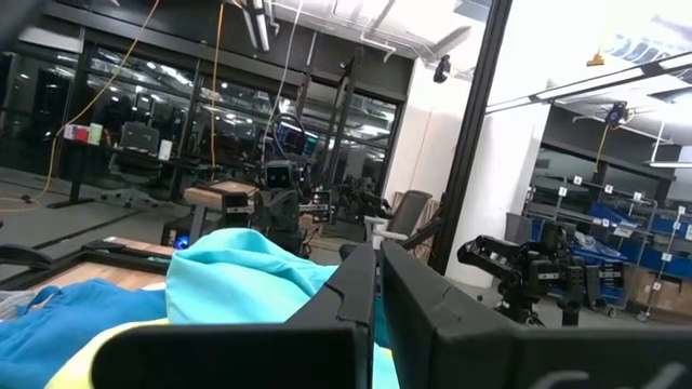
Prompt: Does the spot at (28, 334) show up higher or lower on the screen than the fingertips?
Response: The spot at (28, 334) is lower in the image.

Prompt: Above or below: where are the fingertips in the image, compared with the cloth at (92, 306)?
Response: In the image, the fingertips are above the cloth at (92, 306).

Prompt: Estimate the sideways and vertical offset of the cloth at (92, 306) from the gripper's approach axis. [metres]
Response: Go 0.292 metres left and 0.186 metres down.

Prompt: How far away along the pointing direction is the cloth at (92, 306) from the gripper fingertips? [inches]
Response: Still 8.6 inches.

